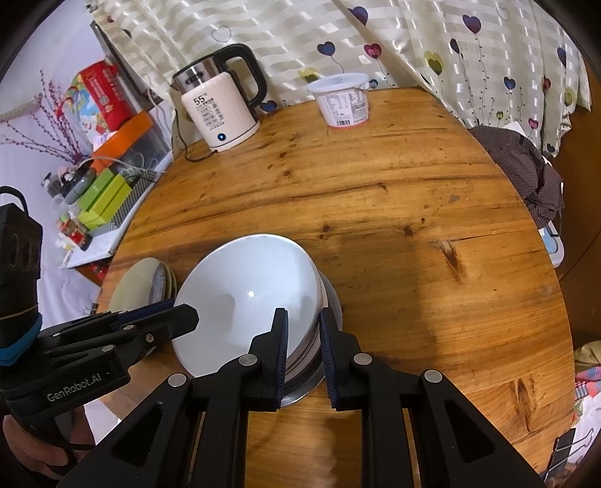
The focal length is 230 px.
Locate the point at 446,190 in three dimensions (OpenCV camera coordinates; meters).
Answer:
(0.174, -0.077, 0.227)

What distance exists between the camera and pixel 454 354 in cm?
14.0

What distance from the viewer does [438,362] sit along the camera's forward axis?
14.2cm

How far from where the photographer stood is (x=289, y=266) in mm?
162

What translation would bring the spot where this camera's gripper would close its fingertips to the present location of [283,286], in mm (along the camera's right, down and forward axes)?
(-13, -13, 39)

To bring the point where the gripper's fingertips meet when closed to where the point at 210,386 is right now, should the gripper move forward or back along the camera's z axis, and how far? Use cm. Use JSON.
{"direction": "back", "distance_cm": 6.2}

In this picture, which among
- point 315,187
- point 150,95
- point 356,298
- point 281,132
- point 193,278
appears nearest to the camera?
point 193,278

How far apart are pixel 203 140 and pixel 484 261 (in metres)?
0.757

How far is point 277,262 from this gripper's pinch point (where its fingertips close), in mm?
53

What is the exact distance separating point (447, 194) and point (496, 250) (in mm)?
90

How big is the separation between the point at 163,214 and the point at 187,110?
254mm

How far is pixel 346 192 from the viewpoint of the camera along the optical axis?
27.6 cm

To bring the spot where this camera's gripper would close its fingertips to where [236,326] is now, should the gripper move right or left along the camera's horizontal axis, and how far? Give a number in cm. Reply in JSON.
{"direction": "left", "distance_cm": 5.1}

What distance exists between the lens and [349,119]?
0.356 m

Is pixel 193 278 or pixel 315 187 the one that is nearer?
pixel 193 278

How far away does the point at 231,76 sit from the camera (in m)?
0.388

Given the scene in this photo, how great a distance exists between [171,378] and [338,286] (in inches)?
6.61

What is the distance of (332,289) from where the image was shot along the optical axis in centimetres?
16.8

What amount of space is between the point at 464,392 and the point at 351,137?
0.385 m

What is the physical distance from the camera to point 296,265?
0.520 ft

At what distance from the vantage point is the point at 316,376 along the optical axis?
0.459 ft

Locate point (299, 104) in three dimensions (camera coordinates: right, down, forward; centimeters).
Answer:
(-0.2, -41.1, 53.4)

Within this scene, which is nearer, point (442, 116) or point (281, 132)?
point (442, 116)

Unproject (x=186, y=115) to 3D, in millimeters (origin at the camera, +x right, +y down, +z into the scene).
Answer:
(-385, -473, 609)

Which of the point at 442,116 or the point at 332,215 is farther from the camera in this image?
the point at 442,116

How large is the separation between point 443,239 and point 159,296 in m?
0.322

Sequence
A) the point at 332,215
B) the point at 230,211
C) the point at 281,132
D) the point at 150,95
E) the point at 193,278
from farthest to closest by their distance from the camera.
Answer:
the point at 150,95 → the point at 281,132 → the point at 230,211 → the point at 332,215 → the point at 193,278
